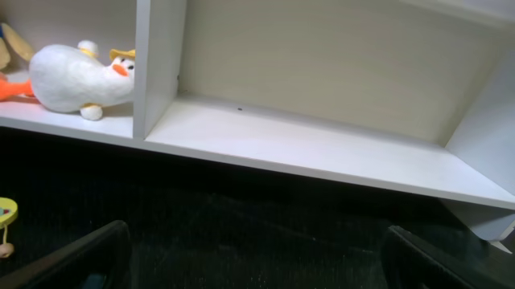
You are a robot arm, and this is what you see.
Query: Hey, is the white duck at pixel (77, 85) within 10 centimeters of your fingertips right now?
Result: No
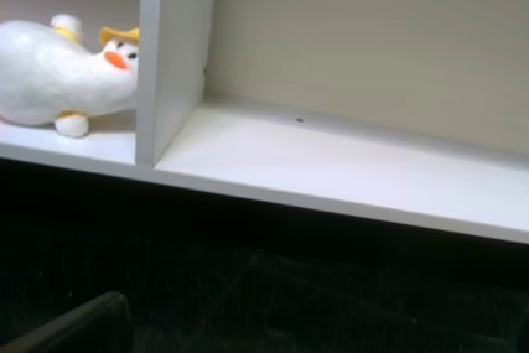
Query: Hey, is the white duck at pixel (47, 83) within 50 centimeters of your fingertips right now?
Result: Yes
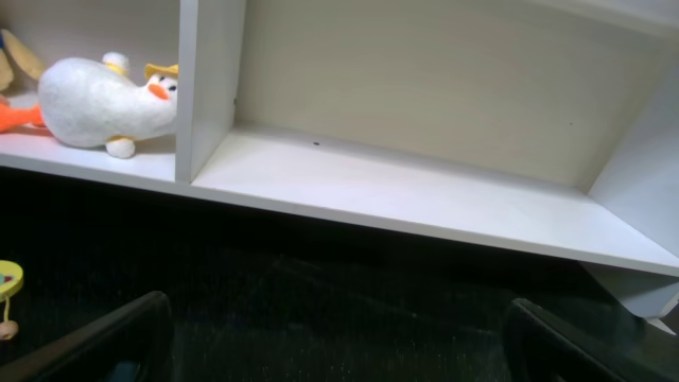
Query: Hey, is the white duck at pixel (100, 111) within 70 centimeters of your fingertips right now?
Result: Yes
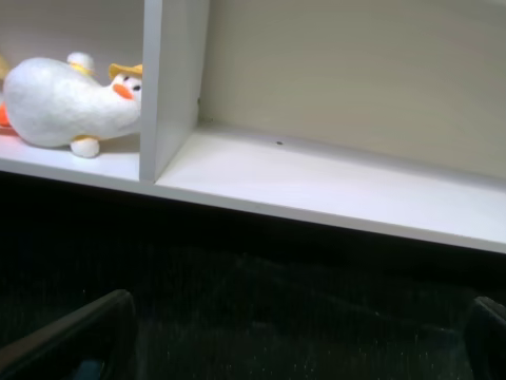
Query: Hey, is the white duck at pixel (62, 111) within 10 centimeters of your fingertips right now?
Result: No
